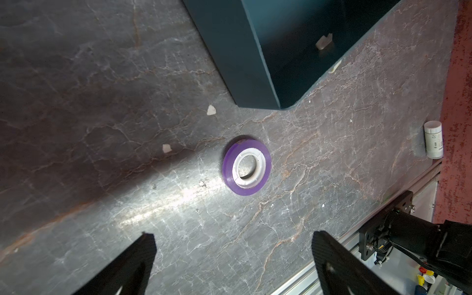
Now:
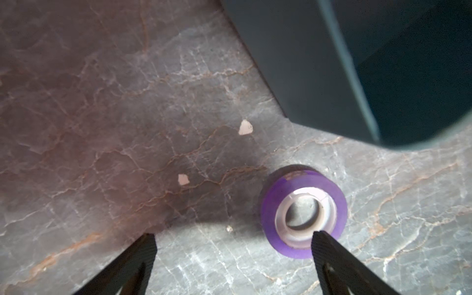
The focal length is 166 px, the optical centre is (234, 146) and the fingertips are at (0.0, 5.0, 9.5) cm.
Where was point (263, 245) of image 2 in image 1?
[224, 193]
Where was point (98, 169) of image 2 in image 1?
[89, 142]
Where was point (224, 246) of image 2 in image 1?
[197, 197]
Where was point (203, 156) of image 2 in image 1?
[182, 130]
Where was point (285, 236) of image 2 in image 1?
[238, 182]
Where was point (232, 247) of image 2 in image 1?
[203, 197]
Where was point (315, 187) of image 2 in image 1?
[254, 147]
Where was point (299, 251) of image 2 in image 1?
[247, 190]
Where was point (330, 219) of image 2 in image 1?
[262, 169]
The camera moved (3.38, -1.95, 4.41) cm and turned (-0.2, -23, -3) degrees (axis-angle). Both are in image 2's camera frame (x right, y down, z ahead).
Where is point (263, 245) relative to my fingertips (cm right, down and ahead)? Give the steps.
Match in image 1: (224, 193)
Lens distortion: small
Without the rotation = (224, 193) rotated by (0.2, 23, 3) degrees = (290, 196)
Parallax in y = 196 - 245 = -49 px
Pixels from centre = 196 - 146 = 50 px
Depth = (focal length * move down - pixels from centre * move ahead) / parallax = (166 * (-1.95) - 50 * 4.41) / (-49) = (-323.7 - 220.5) / (-49) = -544.2 / (-49) = 11.1 cm
Right of the camera ~ 2.0 cm
Down from the camera ~ 6.2 cm
Offset = (right, down, depth) - fingertips = (2.0, 6.2, 11.1) - (0.0, 5.0, 9.5) = (2.0, 1.2, 1.6) cm
Between the fingers? maybe
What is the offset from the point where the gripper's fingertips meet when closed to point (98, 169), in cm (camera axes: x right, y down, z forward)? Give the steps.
Match in image 1: (89, 142)
Lens distortion: small
Without the rotation = (89, 142) rotated by (0.2, 23, 3) degrees = (180, 138)
Parallax in x = 180 - 98 = 82 px
Pixels from centre = 180 - 234 = -54 px
Depth = (focal length * move right - pixels from centre * move ahead) / parallax = (166 * 3.38 - (-54) * 4.41) / 82 = (561.08 - (-238.14)) / 82 = 799.22 / 82 = 9.7 cm
Right of the camera = (x - centre x) * depth / focal length = (98 - 234) * 9.7 / 166 = -7.9 cm
Down from the camera = (y - centre y) * depth / focal length = (169 - 146) * 9.7 / 166 = 1.3 cm
Offset = (right, down, depth) - fingertips = (-7.9, 1.3, 9.7) - (0.0, 5.0, 9.5) = (-7.9, -3.7, 0.2) cm
Between the fingers? no
